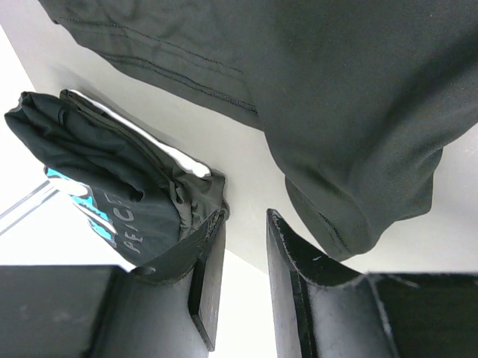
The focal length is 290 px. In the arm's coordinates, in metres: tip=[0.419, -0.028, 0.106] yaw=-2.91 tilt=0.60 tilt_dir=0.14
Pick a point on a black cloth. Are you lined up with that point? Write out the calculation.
Black cloth: at (357, 89)
Where the gripper would land if lowered vertically: (305, 144)
Offset right in the picture ≈ 0.020 m
Offset up in the picture ≈ 0.041 m
Picture right, in the arm's axes = (cos(yaw), sin(yaw)) = (cos(-2.91), sin(-2.91)) = (-0.973, -0.230)
Picture up, in the arm's axes = (-sin(yaw), cos(yaw)) = (0.230, -0.973)
Move = offset right × picture right + offset up × picture up = 0.020 × (-0.973, -0.230) + 0.041 × (0.230, -0.973) = (-0.010, -0.044) m
New position = tip + move = (0.419, -0.028) + (-0.010, -0.044) = (0.409, -0.072) m
Distance to move = √((-0.010)² + (-0.044)²) = 0.045 m
Lined up (within 0.02 m)? 0.045 ≥ 0.02, so no
